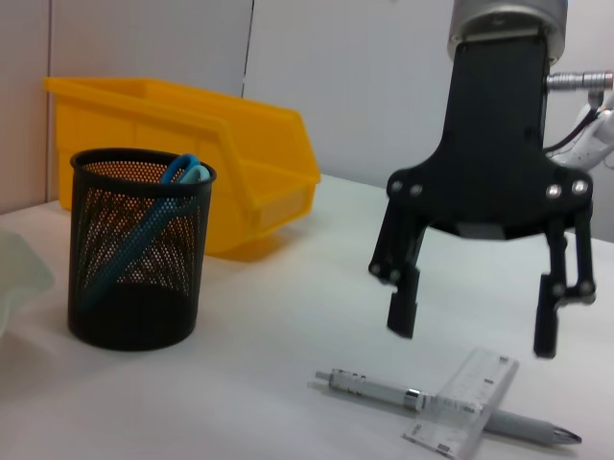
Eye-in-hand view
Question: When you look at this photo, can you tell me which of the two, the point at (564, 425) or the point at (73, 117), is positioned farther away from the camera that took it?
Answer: the point at (73, 117)

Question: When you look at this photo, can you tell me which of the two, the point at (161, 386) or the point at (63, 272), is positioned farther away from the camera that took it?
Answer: the point at (63, 272)

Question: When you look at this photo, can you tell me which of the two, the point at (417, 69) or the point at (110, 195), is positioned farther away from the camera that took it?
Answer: the point at (417, 69)

